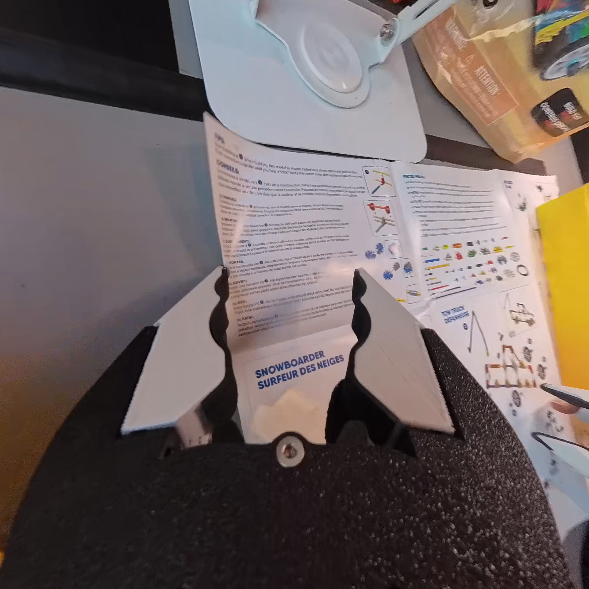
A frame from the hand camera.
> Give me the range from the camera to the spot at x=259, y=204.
6.8in
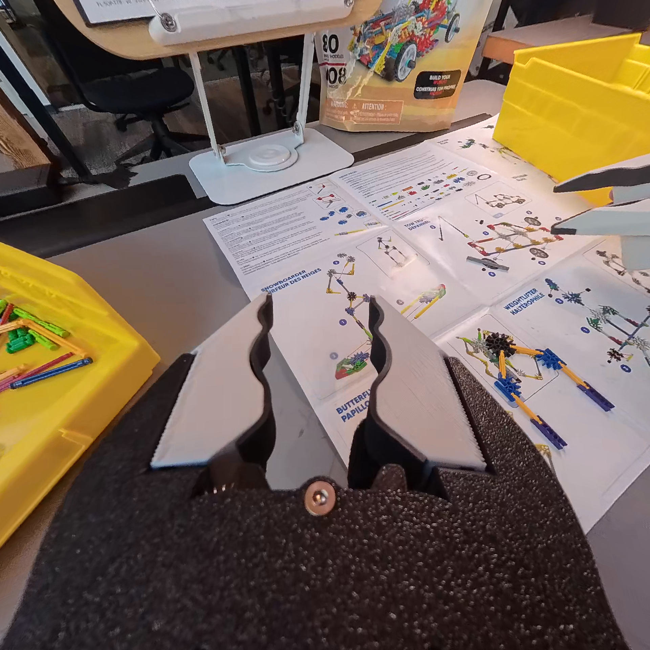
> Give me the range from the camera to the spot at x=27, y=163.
68.0in
